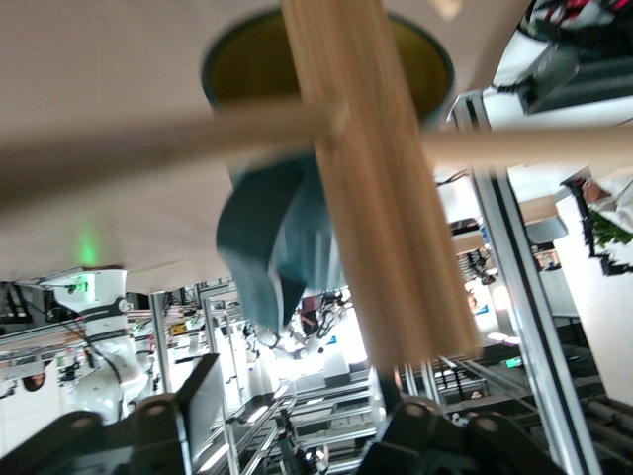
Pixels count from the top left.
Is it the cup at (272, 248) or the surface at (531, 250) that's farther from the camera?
the surface at (531, 250)
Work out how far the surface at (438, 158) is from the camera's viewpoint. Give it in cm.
8.4 centimeters
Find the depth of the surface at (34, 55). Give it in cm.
34.1 centimeters
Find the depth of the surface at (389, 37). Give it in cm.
8.7 centimeters
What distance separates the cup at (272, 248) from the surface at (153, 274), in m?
1.409 meters
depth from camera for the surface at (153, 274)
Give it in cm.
140.2 centimeters
